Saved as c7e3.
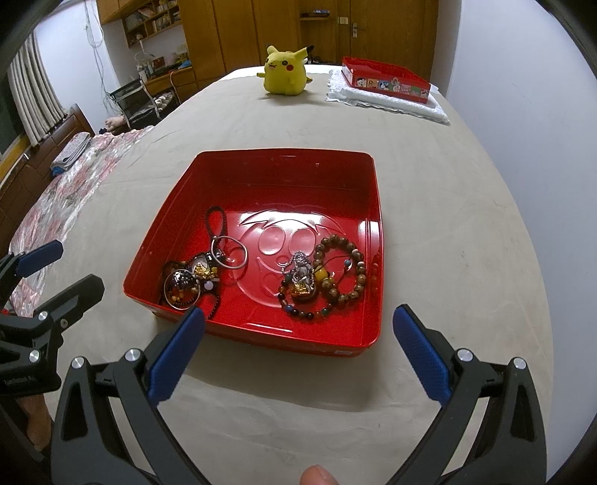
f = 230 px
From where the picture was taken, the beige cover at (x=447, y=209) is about thirty centimetres away.
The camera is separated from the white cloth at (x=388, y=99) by forty-eight centimetres.
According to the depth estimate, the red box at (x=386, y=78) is forty-eight centimetres from the camera.
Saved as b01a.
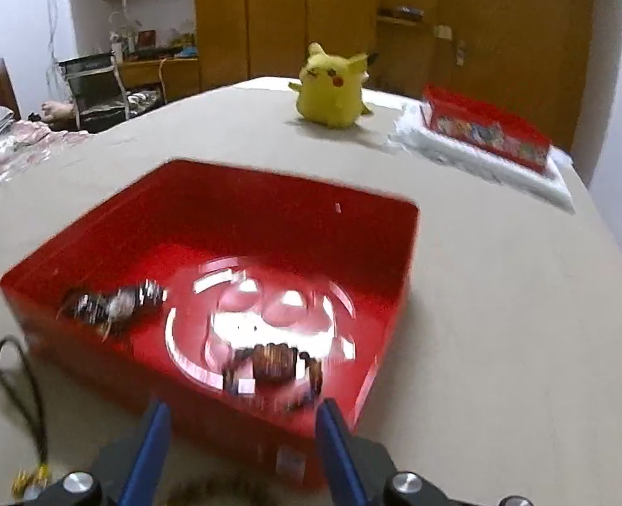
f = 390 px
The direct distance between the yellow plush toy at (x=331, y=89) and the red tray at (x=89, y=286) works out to fifty-four centimetres.
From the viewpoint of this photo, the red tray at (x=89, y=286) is twenty-nine centimetres away.
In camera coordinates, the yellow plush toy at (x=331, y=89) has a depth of sixty-six centimetres.
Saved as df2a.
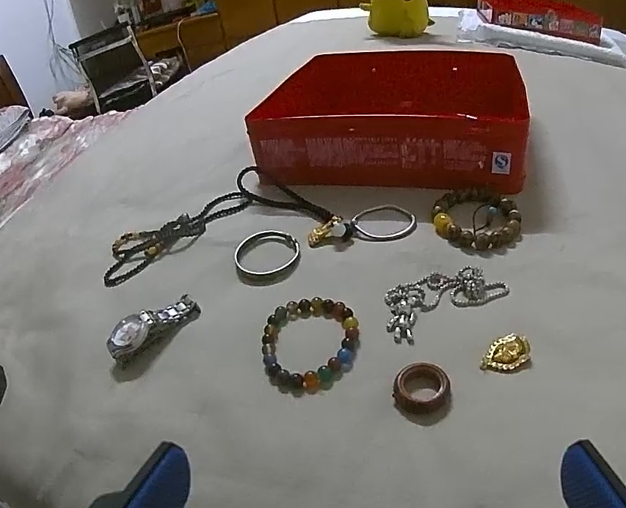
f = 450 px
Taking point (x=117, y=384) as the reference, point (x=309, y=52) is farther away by fifty-seven centimetres.
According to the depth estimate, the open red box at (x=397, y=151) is thirty-seven centimetres from the camera.
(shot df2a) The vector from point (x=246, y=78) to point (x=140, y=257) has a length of forty-nine centimetres.
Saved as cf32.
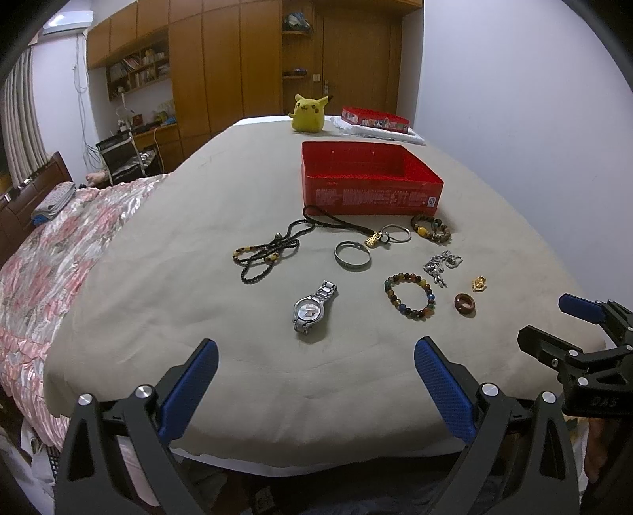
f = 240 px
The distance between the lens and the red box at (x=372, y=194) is thirty-eight centimetres.
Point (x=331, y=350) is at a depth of twenty-three centimetres.
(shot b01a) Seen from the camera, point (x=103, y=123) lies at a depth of two hundred nineteen centimetres.
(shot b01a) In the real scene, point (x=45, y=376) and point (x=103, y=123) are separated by two hundred forty-six centimetres, point to point.
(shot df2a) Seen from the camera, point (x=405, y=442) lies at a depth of twenty centimetres.
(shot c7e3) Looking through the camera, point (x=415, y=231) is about twenty-eight centimetres away.
